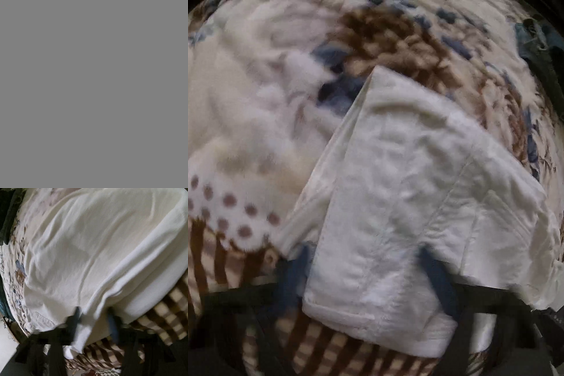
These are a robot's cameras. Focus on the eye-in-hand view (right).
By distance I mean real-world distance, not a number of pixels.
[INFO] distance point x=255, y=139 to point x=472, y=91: 229 millimetres
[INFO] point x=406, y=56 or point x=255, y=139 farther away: Point x=406, y=56
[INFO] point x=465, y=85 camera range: 171 millimetres
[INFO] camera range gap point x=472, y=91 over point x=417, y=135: 56 millimetres
